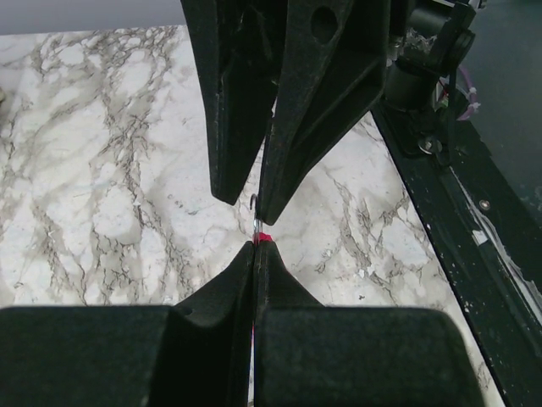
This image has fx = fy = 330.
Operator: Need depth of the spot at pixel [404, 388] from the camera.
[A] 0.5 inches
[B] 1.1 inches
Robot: B
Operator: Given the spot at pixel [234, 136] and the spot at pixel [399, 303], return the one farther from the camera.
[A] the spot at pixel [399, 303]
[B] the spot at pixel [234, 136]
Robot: A
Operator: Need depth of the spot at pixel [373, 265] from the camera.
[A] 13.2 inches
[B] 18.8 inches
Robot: A
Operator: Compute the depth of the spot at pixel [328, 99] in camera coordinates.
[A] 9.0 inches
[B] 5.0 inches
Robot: B
